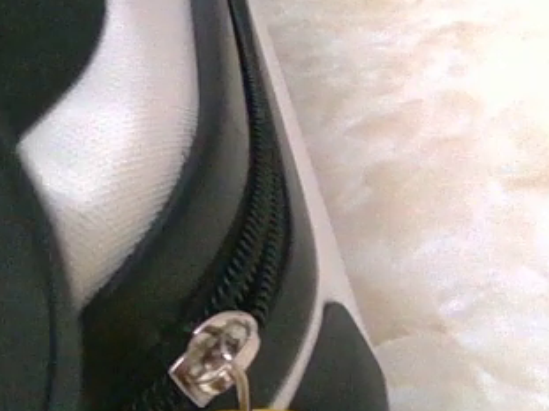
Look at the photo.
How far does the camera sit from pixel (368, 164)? Approximately 28.6 cm
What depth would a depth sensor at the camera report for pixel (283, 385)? Approximately 11.7 cm
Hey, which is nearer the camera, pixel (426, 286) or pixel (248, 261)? Pixel (248, 261)
